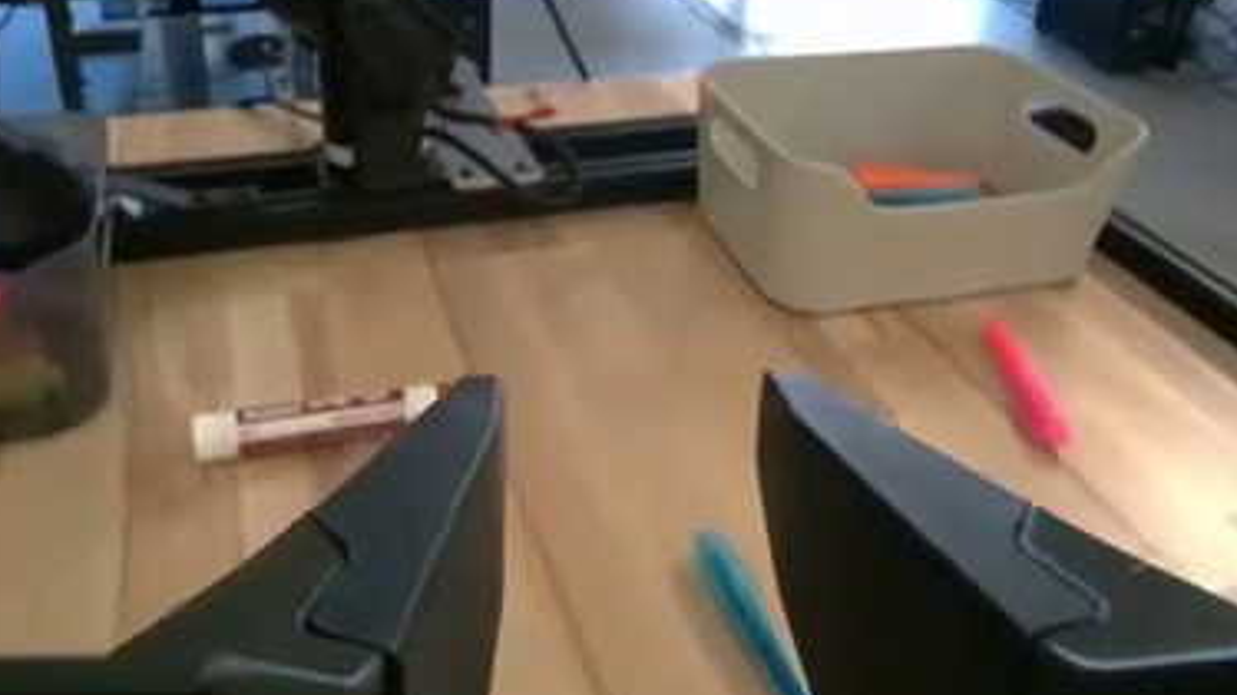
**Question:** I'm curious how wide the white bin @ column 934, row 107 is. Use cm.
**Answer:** 21

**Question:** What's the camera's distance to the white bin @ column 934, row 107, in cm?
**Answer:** 62

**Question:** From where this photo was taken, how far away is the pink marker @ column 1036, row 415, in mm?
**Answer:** 440

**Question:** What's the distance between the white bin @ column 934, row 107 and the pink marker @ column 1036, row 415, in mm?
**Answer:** 236

